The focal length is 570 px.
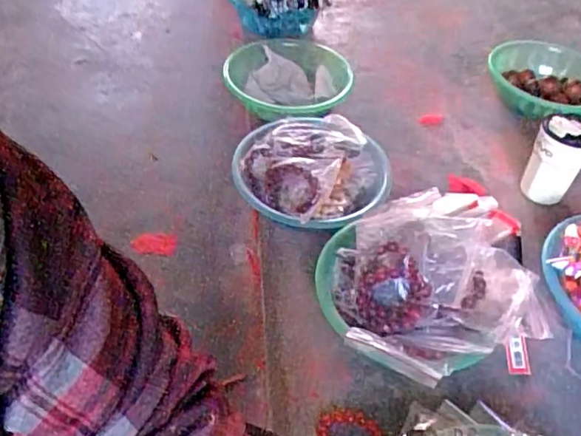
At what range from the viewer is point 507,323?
64.4cm

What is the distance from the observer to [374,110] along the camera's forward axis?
1282 millimetres

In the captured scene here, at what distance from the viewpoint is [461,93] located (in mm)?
1143

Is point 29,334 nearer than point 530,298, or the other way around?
point 29,334

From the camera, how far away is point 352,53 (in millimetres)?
1372

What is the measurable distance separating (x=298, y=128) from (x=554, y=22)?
862mm

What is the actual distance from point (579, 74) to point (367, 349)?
31.98 inches

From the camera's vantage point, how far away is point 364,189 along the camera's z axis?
0.902 metres

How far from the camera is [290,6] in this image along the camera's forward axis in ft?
4.070

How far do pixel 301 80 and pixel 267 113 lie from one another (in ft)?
0.464

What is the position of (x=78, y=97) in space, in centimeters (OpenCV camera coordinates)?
(-58.8, -33.4, 157.2)

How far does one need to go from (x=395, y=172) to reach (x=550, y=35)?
0.701 metres

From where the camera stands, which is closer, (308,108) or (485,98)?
(308,108)

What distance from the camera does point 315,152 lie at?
861mm

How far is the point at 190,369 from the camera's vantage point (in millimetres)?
319

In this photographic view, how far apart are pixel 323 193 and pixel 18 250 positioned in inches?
24.69

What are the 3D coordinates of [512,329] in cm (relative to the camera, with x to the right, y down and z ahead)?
(25.2, 12.7, 64.2)

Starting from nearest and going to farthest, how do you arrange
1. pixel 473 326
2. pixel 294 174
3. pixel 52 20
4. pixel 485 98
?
pixel 473 326 < pixel 294 174 < pixel 485 98 < pixel 52 20

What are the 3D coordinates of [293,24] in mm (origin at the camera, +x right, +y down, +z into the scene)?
(6, -445, 1299)

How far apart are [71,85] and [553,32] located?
1311 millimetres

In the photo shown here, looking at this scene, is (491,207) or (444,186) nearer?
(491,207)

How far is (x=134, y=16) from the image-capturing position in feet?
5.957

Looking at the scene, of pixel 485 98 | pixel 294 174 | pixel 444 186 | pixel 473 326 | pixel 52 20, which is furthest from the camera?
pixel 52 20
